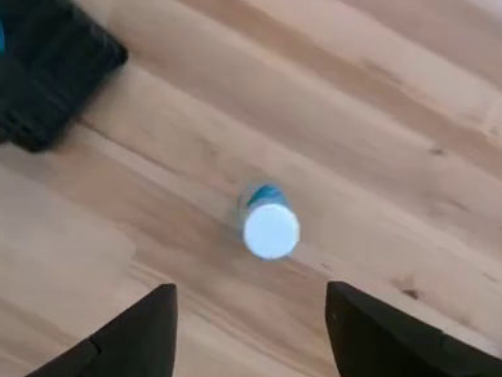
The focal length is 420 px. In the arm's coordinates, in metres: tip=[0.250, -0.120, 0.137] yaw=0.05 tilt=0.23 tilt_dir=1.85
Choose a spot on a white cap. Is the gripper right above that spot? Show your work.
White cap: pixel (269, 231)
Going straight down, the gripper lands at: (253, 251)
Error right in the picture ≈ 0.006 m
Error up in the picture ≈ 0.008 m
Picture right, in the arm's axes = (cos(yaw), sin(yaw)) = (cos(0.05), sin(0.05)) = (0.999, 0.050)
Picture up, in the arm's axes = (-sin(yaw), cos(yaw)) = (-0.050, 0.999)
Move = error right × picture right + error up × picture up = 0.006 × (0.999, 0.050) + 0.008 × (-0.050, 0.999) = (0.006, 0.008) m
Target = tip + move = (0.250, -0.120) + (0.006, 0.008) = (0.256, -0.112) m
Length of the move = √(0.006² + 0.008²) = 0.010 m
Lined up (within 0.02 m)? 0.010 < 0.02, so yes
